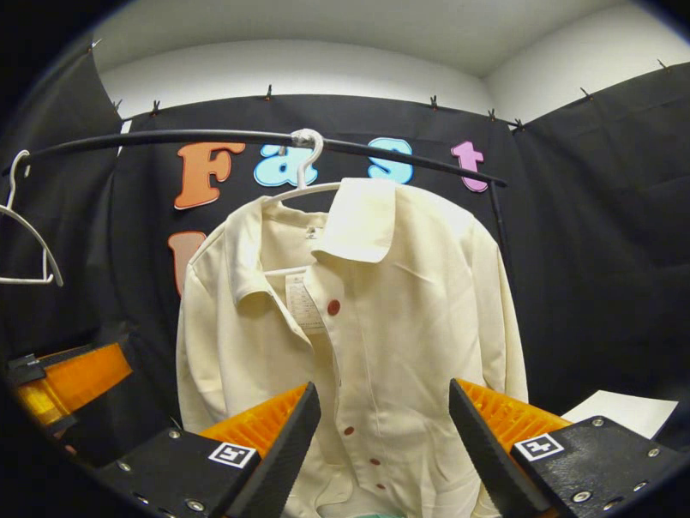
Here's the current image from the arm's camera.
- What distance separates the surface at column 275, row 170 from the camera?
- 100.8 centimetres.
- Find the distance between the surface at column 237, row 283 and the camera.
- 30.1 centimetres.
- What's the as-the-crow-flies distance from the surface at column 275, row 170 to the surface at column 607, row 213?
- 144.5 centimetres.
- Report the point-to-point distance between the surface at column 367, row 139 and the surface at column 607, row 198.
- 114.7 centimetres.
- Give me the depth of the surface at column 607, row 213.
- 77.5 centimetres.
- what is distance of the surface at column 367, row 139 to the camera
- 109.9 centimetres.
- The surface at column 502, row 157: less than 170 centimetres from camera? (yes/no)
- Yes.
- In three-dimensional space, how far apart are the surface at column 585, row 397 and the surface at column 502, row 157?
- 148.4 centimetres.
